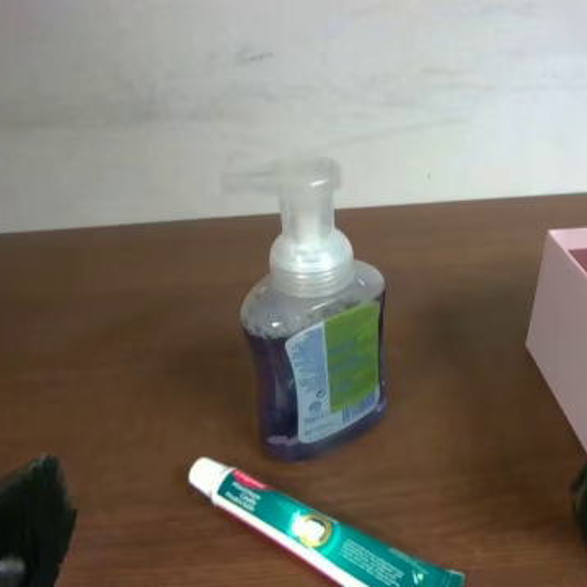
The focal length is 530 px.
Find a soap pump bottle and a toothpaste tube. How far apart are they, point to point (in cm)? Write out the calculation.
Soap pump bottle: pixel (315, 304), depth ≈ 25.6 cm
Toothpaste tube: pixel (344, 553), depth ≈ 24.1 cm
Offset across the image ≈ 11.5 cm
Depth offset = 25.6 − 24.1 = 1.5 cm
Total distance = √(offset across the image² + depth offset²) = √(11.5² + 1.5²) = 11.6 cm
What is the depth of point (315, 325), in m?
0.26
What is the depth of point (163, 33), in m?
0.51
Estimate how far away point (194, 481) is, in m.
0.28
